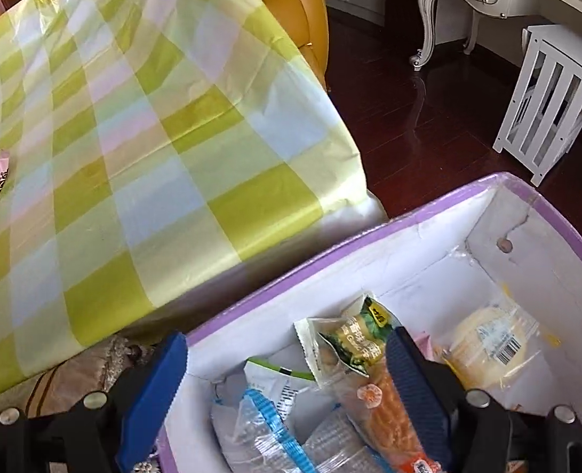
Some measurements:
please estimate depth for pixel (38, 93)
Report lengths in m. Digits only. 0.338
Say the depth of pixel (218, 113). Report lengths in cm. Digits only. 24.1
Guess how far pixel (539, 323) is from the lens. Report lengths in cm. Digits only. 21.4
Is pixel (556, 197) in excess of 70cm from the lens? Yep.
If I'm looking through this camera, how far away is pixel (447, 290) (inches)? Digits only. 11.4
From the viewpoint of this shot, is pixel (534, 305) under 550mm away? Yep.
